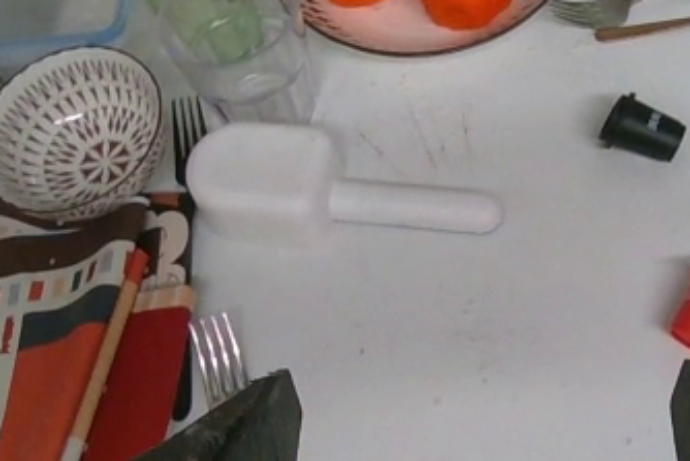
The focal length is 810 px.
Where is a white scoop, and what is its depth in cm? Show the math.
Location: (329, 189)
Edges: (186, 178), (473, 191)
Size in pixels = √((473 − 186)² + (191 − 178)²) = 287 px
Actual size ≈ 16.8 cm
Distance from the camera = focal length × actual size / size in pixels = 810 × 16.8 / 287 = 47.4 cm
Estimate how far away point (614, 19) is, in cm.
54.2
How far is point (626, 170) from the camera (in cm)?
48.9
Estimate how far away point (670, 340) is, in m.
0.44
